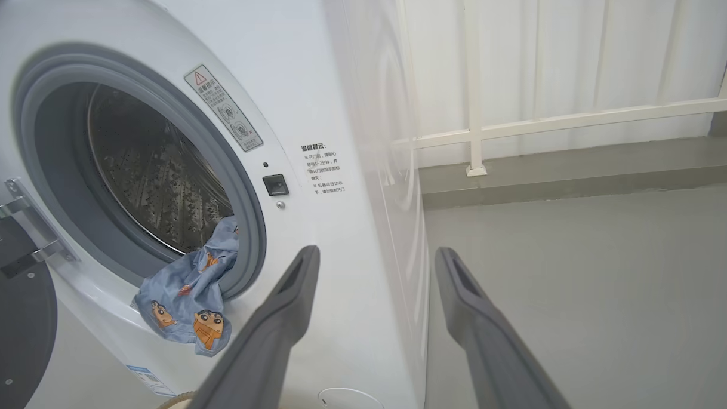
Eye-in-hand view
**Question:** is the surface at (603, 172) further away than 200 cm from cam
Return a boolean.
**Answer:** false

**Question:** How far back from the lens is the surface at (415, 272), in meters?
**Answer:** 0.470

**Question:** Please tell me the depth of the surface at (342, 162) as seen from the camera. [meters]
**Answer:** 0.239

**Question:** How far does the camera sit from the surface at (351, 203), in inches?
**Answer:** 10.1

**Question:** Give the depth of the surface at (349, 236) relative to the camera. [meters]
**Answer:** 0.275

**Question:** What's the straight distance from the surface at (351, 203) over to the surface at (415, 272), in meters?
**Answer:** 0.258

